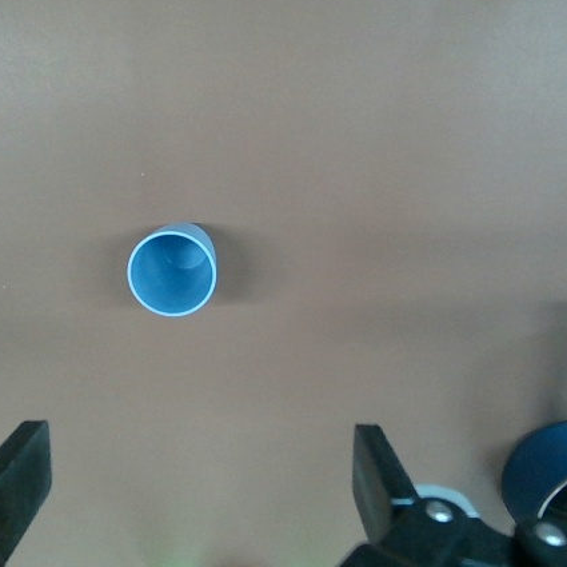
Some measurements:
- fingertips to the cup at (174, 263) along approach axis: 15.6 in
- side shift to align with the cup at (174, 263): left by 2.3 in
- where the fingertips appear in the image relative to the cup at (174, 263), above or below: below
